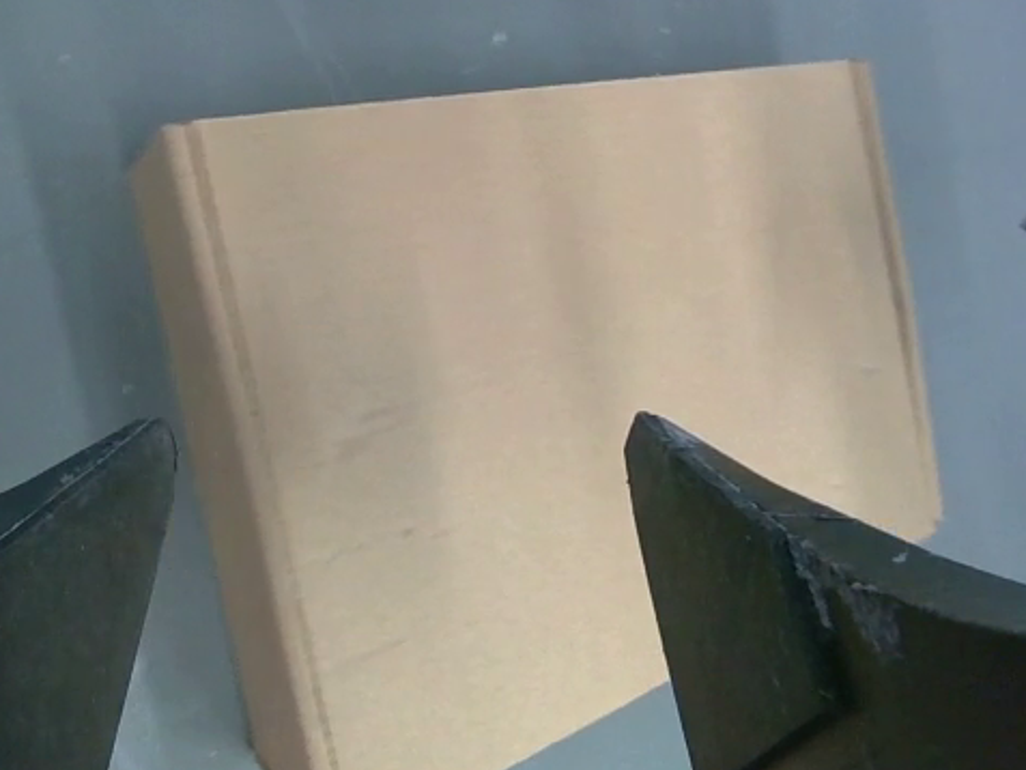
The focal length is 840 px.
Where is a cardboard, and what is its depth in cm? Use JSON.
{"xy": [431, 297], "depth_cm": 22.1}
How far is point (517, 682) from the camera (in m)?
0.23
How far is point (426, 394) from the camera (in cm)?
21.9
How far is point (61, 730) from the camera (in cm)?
10.2
